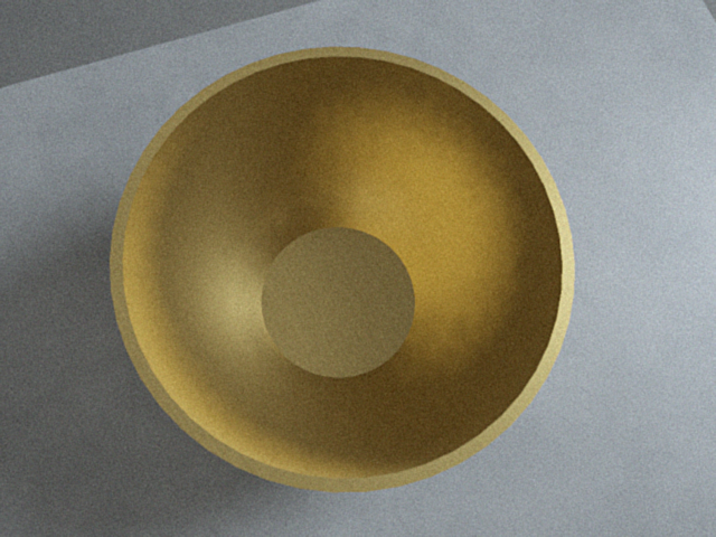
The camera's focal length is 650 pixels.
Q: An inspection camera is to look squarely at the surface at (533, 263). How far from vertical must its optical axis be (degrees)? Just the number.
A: 78
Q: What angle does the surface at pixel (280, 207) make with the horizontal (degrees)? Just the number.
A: 48
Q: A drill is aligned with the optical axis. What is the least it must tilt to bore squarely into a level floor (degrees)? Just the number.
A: 16
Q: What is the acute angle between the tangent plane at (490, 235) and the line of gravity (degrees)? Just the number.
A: 25
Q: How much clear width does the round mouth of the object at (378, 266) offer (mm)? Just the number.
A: 162
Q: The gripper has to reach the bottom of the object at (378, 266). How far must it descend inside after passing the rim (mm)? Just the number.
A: 86
